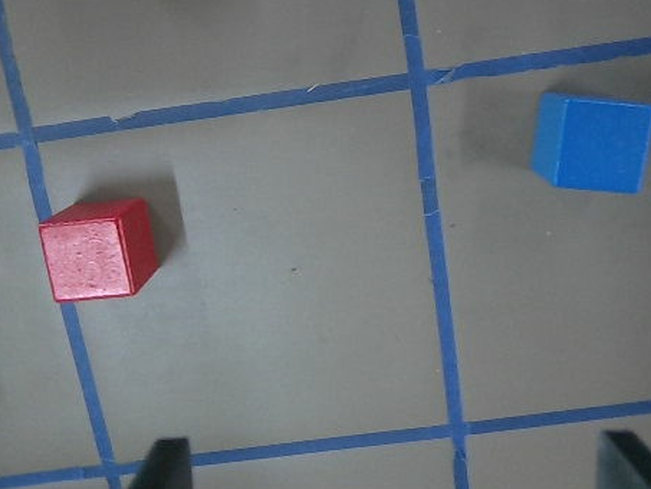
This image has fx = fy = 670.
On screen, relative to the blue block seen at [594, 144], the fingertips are lower.
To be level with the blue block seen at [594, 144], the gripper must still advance 8.4 in.
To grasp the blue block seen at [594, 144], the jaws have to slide right.
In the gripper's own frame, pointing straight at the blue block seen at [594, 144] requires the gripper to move up.
